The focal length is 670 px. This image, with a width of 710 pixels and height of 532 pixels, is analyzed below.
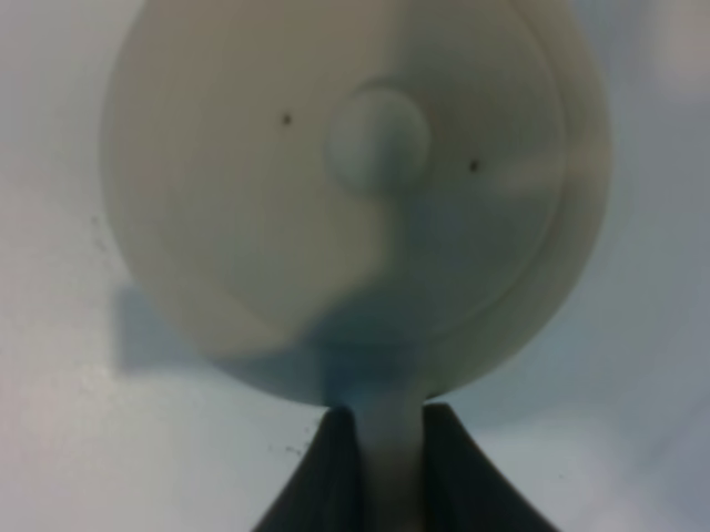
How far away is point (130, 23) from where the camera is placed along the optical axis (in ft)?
0.479

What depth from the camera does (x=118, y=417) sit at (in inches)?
6.47

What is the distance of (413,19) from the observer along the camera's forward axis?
142 millimetres

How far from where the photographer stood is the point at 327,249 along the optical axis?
0.493ft

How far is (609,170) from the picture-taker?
162mm

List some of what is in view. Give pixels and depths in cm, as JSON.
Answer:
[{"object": "knobbed lid", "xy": [378, 139], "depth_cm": 14.7}]

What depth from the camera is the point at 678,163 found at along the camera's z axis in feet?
0.540

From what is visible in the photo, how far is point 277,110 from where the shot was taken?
0.474ft

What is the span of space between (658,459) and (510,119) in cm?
10.0

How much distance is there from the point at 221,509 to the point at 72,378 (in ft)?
0.162

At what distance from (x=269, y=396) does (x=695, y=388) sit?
0.110m

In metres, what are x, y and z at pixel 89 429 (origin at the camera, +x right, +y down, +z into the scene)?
(-0.064, 0.039, 0.164)

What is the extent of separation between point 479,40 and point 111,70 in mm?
80

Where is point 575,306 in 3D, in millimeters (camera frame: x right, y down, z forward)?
(55, 9, 168)

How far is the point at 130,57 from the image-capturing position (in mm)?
146
